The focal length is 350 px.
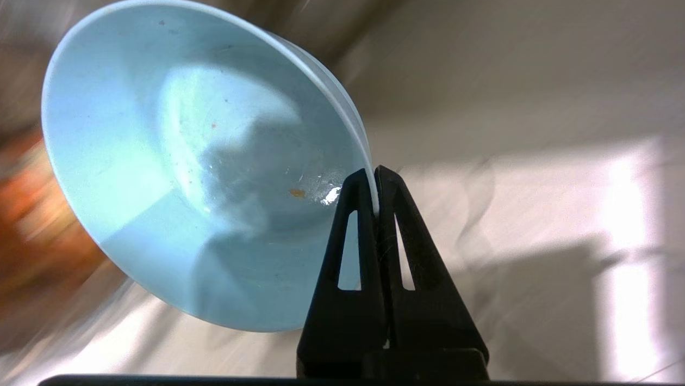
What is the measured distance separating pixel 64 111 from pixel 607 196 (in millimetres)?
381

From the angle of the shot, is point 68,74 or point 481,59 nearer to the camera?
point 68,74

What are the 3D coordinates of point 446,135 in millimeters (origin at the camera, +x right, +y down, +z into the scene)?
(129, -71, 432)

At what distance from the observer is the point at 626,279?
30.8 centimetres

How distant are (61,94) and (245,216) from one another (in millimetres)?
89

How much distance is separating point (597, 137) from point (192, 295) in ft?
1.056

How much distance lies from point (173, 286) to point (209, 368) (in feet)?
1.331

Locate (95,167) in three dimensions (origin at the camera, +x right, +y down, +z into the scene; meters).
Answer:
(-0.102, -0.011, 0.145)

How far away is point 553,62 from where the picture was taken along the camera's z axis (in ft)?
1.013

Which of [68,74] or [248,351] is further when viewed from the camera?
[248,351]

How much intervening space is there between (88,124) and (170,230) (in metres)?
0.057

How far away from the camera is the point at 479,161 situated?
0.391 metres

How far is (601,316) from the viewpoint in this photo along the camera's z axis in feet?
1.054

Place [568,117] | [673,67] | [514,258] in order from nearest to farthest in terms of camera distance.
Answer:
[673,67] < [568,117] < [514,258]

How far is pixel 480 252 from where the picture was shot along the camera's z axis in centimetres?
40.2

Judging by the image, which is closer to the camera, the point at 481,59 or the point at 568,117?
the point at 568,117

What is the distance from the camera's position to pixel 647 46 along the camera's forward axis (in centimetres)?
24.8

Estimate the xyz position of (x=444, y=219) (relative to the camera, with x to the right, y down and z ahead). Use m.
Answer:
(0.126, 0.032, 0.428)

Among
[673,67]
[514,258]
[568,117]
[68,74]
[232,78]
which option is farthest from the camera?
[514,258]

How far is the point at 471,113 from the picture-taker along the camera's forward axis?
39.5cm

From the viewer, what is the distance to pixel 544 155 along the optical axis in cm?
32.8

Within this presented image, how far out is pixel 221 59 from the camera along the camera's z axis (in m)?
0.141

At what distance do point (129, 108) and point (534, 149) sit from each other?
33.3cm
